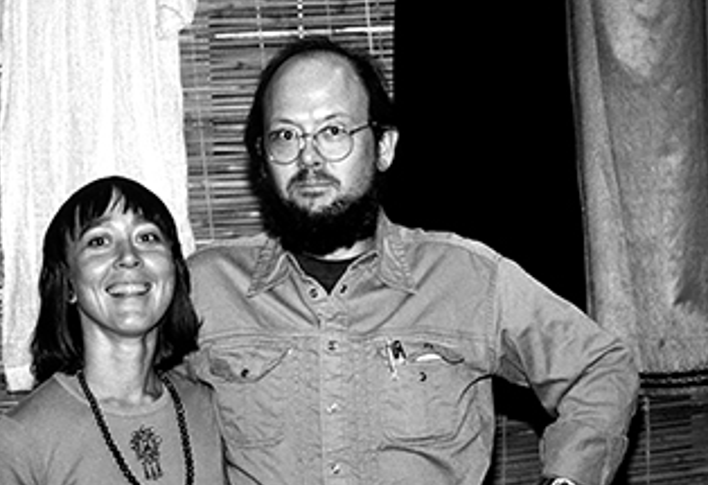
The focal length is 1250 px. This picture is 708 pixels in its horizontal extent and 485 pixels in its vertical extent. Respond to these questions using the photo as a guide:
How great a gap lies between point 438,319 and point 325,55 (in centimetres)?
48

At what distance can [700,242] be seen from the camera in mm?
3083

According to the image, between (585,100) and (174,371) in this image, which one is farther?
(585,100)

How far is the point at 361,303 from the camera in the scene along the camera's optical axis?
210 cm

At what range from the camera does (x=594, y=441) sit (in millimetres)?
2045

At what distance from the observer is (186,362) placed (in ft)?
7.04

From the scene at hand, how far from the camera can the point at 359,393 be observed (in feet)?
6.72

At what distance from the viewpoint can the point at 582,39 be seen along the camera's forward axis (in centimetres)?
310

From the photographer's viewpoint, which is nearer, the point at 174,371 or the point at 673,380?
the point at 174,371

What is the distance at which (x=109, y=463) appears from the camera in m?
1.84

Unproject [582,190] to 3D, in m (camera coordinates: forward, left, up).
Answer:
(3.08, -0.55, 0.12)

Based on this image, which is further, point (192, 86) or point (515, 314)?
point (192, 86)

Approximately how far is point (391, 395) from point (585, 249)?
3.76ft

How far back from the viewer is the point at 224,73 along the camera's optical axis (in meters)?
3.32

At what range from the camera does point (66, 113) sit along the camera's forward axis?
3.06 metres

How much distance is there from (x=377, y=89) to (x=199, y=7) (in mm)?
1321

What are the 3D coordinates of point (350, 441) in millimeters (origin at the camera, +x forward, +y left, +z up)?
(2016, 5, -321)

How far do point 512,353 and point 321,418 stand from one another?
364mm

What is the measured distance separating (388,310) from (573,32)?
4.19ft

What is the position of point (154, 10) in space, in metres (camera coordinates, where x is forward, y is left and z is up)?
(3.13, 0.50, 0.58)

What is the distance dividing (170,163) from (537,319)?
4.18ft
